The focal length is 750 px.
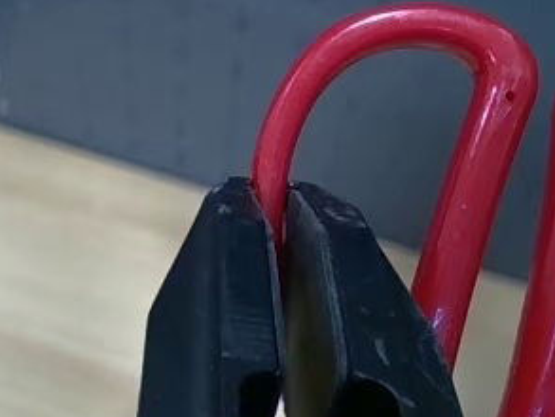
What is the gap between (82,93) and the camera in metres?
0.335

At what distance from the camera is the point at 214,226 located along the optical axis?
0.329 feet

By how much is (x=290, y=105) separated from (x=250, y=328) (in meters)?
0.050

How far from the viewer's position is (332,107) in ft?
0.978

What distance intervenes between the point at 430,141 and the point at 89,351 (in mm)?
170

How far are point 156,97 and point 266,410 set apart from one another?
25.7 cm

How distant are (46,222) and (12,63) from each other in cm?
7.9

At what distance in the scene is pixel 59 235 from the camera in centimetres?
35.7

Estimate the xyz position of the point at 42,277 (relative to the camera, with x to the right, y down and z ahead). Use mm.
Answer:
(-110, 32, 345)

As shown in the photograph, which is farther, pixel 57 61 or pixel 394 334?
pixel 57 61

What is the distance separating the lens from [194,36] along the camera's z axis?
0.941 feet

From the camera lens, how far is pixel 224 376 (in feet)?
0.248

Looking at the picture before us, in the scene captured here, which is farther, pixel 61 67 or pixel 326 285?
pixel 61 67

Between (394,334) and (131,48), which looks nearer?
(394,334)

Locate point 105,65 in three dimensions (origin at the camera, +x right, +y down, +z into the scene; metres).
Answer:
(-0.074, -0.061, 0.315)

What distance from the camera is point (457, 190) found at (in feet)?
0.386

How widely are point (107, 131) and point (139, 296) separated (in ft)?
0.263

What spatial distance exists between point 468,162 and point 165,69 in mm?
209

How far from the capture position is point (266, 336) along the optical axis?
0.270ft

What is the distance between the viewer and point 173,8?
278 millimetres

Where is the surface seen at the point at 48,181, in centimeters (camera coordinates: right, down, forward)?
(-11.6, -1.4, 37.2)
